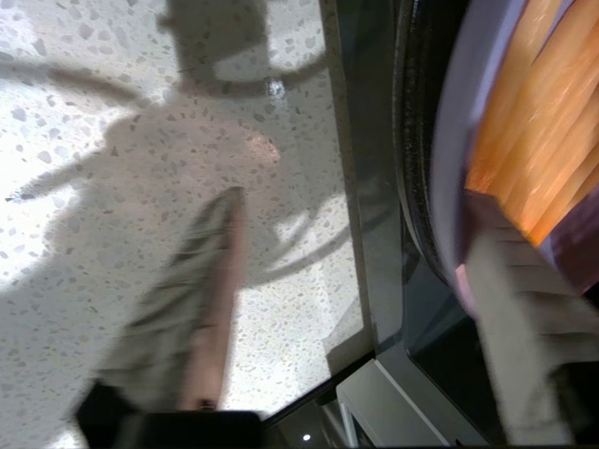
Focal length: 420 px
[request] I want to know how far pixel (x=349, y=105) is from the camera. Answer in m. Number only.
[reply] 0.191
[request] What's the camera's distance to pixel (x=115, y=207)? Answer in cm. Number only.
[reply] 16.6
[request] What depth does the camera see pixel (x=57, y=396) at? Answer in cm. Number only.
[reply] 19.9
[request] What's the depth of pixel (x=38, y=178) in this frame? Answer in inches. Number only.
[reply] 5.8
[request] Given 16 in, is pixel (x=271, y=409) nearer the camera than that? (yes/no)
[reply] yes
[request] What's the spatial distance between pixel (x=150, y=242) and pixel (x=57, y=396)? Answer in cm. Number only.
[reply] 9.2
